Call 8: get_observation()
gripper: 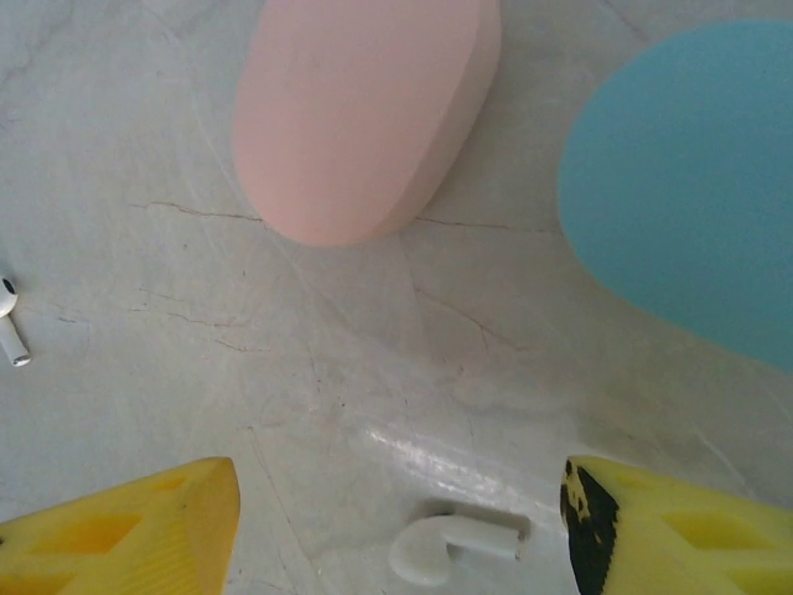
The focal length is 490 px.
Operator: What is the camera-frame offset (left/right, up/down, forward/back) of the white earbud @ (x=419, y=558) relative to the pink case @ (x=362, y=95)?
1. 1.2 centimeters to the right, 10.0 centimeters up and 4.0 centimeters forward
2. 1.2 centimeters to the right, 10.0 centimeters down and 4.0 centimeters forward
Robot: 2. 1.2 centimeters to the right, 10.0 centimeters down and 4.0 centimeters forward
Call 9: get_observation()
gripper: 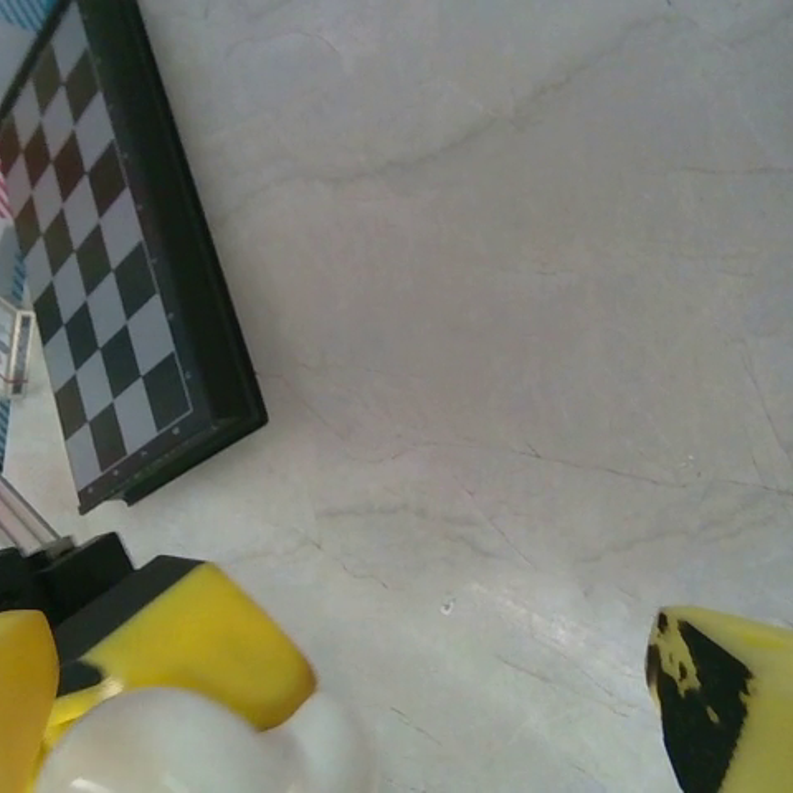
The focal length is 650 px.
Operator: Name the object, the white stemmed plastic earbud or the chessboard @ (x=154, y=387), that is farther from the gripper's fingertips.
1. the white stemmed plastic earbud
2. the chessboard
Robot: 2. the chessboard
